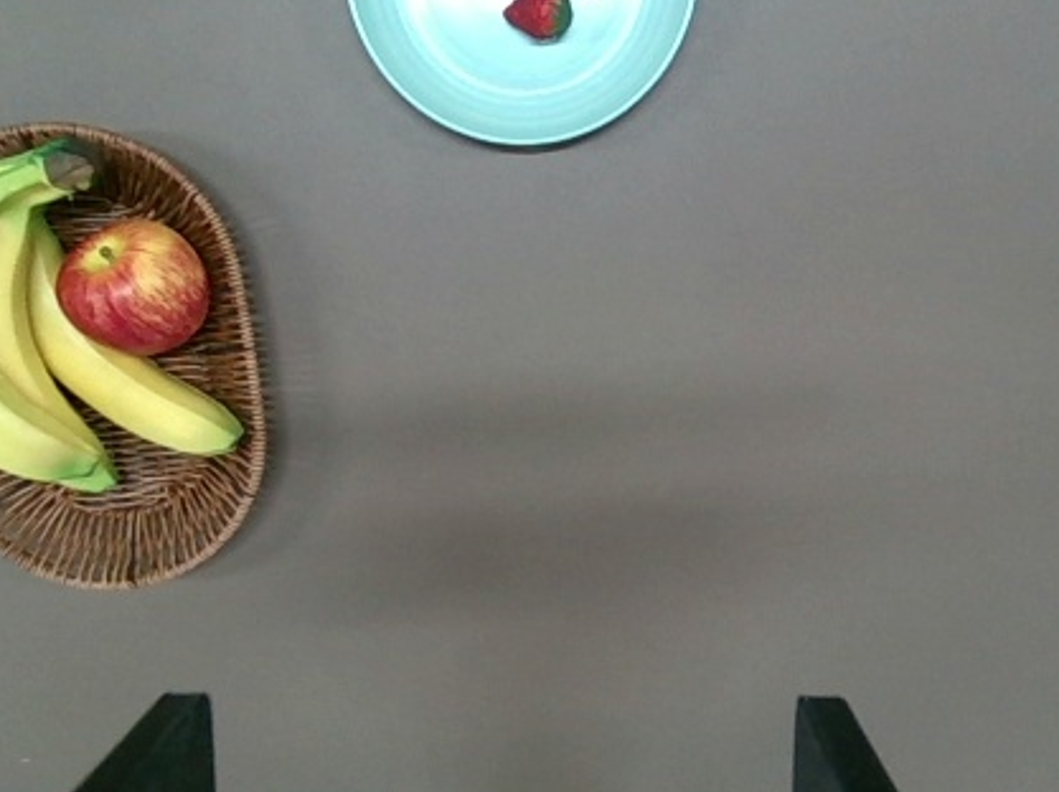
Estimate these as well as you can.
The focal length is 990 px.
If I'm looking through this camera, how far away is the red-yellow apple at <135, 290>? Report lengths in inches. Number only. 20.8
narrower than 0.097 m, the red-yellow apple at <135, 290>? yes
